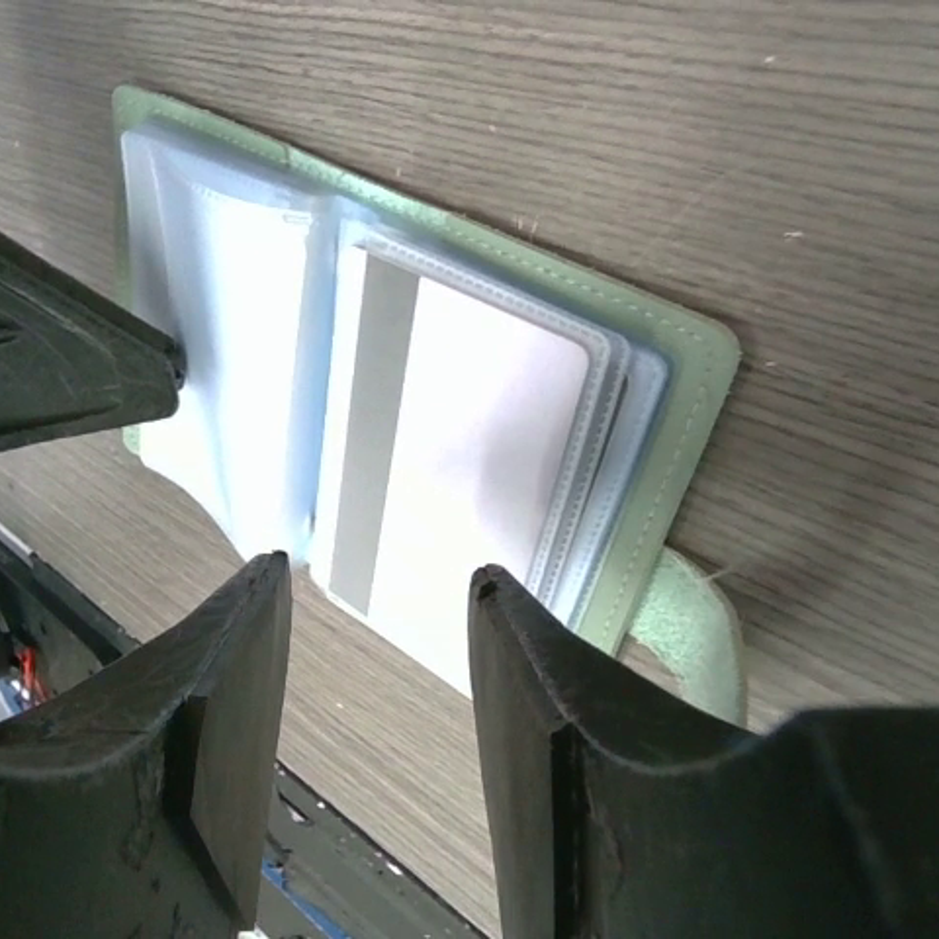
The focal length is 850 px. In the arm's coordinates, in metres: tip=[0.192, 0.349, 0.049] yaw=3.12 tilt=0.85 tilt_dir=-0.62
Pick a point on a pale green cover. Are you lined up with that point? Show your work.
Pale green cover: pixel (654, 321)
Going straight down, the gripper lands at: (474, 527)
Offset right in the picture ≈ 0.029 m
Offset up in the picture ≈ 0.046 m
Picture right, in the arm's axes = (cos(yaw), sin(yaw)) = (cos(3.12), sin(3.12)) = (-1.000, 0.022)
Picture up, in the arm's axes = (-sin(yaw), cos(yaw)) = (-0.022, -1.000)
Move = offset right × picture right + offset up × picture up = 0.029 × (-1.000, 0.022) + 0.046 × (-0.022, -1.000) = (-0.030, -0.045) m
Target = tip + move = (0.192, 0.349) + (-0.030, -0.045) = (0.162, 0.304) m
Distance to move = √((-0.030)² + (-0.045)²) = 0.054 m
Lined up (within 0.02 m)? 0.054 ≥ 0.02, so no
